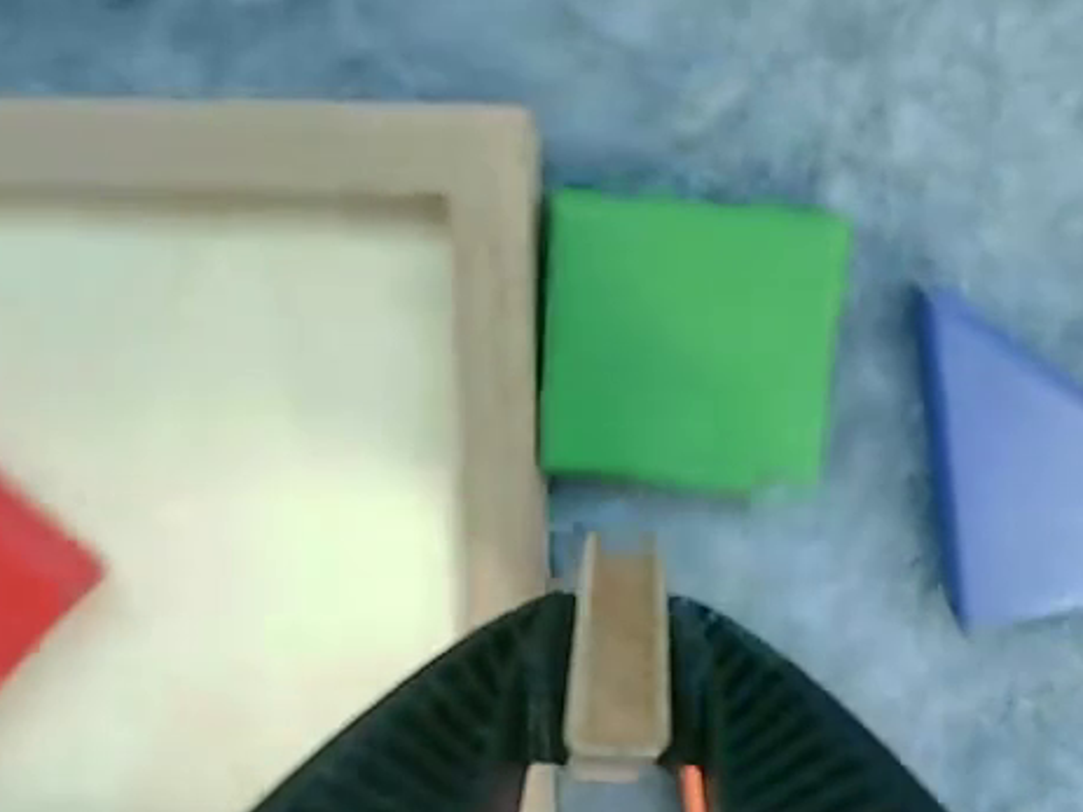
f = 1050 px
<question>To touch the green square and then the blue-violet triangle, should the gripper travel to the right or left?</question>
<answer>right</answer>
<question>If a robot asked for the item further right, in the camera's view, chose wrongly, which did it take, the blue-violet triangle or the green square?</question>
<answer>the green square</answer>
